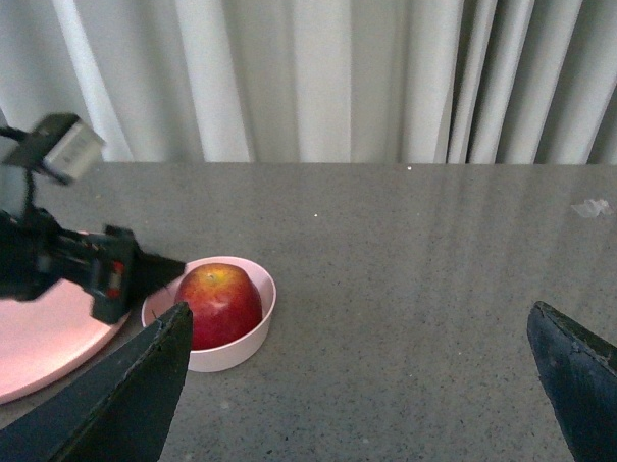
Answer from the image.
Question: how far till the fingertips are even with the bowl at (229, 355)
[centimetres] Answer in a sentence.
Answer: Along the tool axis, the bowl at (229, 355) sits beyond the tool tip by 16.6 centimetres.

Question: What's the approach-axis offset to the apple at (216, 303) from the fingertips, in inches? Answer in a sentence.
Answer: The fingertips would draw level with the apple at (216, 303) after a forward move of 7.1 inches.

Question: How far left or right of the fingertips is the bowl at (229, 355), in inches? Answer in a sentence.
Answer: To be in line with the bowl at (229, 355), the fingertips should slide 3.6 inches left.

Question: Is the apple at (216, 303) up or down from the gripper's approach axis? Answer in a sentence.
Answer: In the gripper's frame, pointing straight at the apple at (216, 303) requires the gripper to move down.

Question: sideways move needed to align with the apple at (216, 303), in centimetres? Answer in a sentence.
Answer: Taken left-right from the claw, the apple at (216, 303) is located 10.0 centimetres left.

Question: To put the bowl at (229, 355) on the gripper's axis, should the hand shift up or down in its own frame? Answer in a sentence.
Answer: In the gripper frame, pointing straight at the bowl at (229, 355) requires the gripper to move down.

